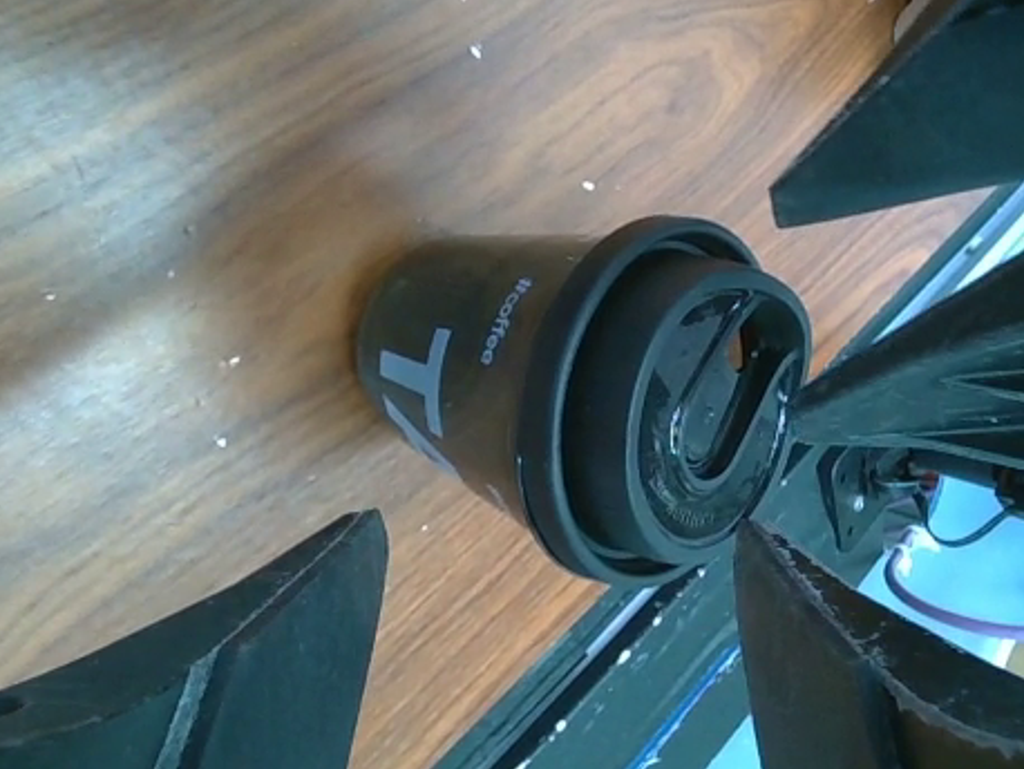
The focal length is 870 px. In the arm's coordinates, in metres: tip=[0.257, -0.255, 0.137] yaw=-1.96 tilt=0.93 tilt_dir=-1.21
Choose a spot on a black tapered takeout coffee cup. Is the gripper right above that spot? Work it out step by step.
Black tapered takeout coffee cup: at (602, 385)
Where the gripper would land: (238, 389)
Error right in the image ~ 0.032 m
Error up in the image ~ 0.015 m
Image right, in the arm's axes = (cos(yaw), sin(yaw)) = (cos(-1.96), sin(-1.96)) = (-0.379, -0.925)
Image up, in the arm's axes = (-sin(yaw), cos(yaw)) = (0.925, -0.379)
Move = error right * image right + error up * image up = 0.032 * (-0.379, -0.925) + 0.015 * (0.925, -0.379) = (0.002, -0.035) m
Goal = tip + move = (0.257, -0.255) + (0.002, -0.035) = (0.259, -0.290) m
Distance to move = sqrt(0.002**2 + (-0.035)**2) = 0.035 m
Lined up (within 0.02 m)? 0.035 >= 0.02, so no
